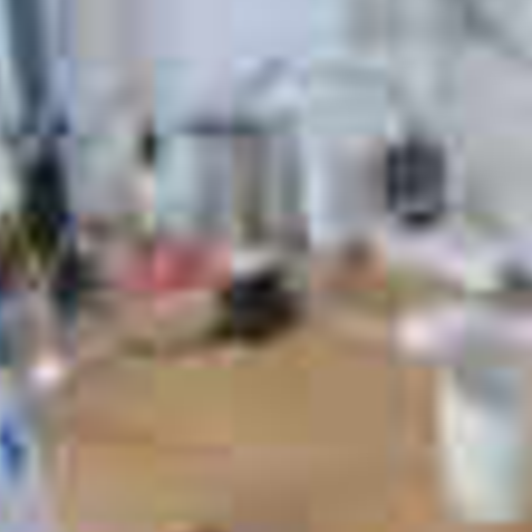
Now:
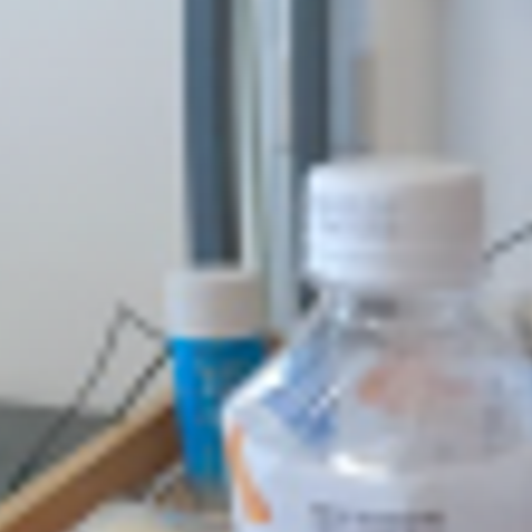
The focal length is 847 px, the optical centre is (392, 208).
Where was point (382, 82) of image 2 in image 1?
out of view
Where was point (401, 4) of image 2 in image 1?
out of view
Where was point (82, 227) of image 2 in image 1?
out of view
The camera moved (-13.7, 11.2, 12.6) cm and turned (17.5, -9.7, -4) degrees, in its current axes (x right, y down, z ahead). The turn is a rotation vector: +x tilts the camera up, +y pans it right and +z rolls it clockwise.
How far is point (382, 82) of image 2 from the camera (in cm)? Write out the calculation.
In image 1: out of view, so can't triangulate
Depth by eye ≈ 64.7 cm
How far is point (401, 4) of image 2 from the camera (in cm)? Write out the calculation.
In image 1: out of view, so can't triangulate
Depth by eye ≈ 63.6 cm
